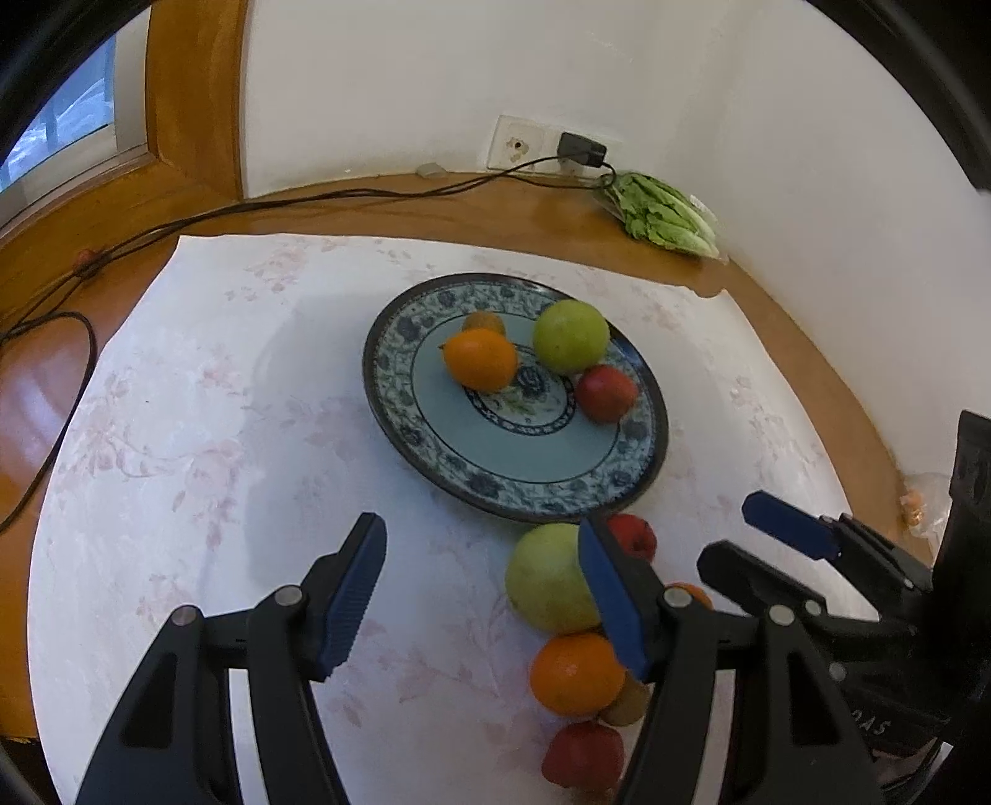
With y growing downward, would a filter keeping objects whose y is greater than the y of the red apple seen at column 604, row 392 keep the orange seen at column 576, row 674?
yes
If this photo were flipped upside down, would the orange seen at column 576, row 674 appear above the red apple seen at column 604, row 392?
yes
